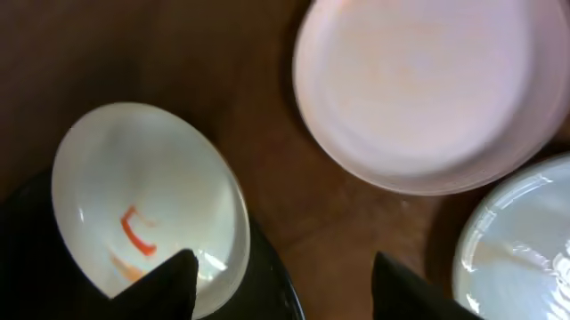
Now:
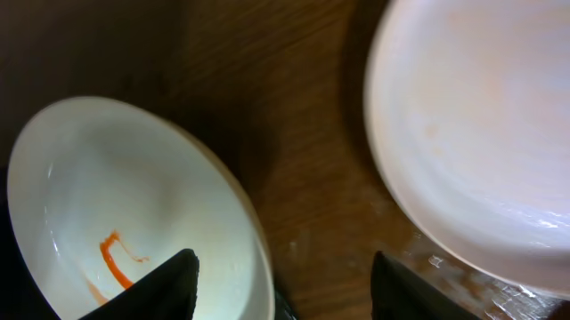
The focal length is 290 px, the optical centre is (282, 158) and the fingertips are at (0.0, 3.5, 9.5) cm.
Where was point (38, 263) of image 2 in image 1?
[75, 245]
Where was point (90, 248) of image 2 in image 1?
[112, 224]
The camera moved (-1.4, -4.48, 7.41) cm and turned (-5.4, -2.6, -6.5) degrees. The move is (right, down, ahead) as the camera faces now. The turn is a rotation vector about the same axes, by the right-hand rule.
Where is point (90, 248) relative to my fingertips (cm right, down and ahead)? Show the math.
Match in image 1: (112, 224)
Lens distortion: small
Corrected for the turn = (112, 224) rotated by (5.4, 2.6, 6.5) degrees = (127, 176)
Parallax in y = 176 - 248 = -72 px
Pixels from centre = 176 - 158 = 18 px
Depth = (focal length * move down - pixels from centre * move ahead) / parallax = (290 * (-4.48) - 18 * 7.41) / (-72) = (-1299.2 - 133.38) / (-72) = -1432.58 / (-72) = 19.9 cm
Right of the camera = (x - centre x) * depth / focal length = (90 - 282) * 19.9 / 290 = -13.2 cm
Down from the camera = (y - centre y) * depth / focal length = (248 - 158) * 19.9 / 290 = 6.2 cm
Offset = (right, down, depth) - fingertips = (-13.2, 6.2, 19.9) - (0.0, 3.5, 9.5) = (-13.2, 2.7, 10.4) cm
If I closed now, would that point be between the fingertips? no
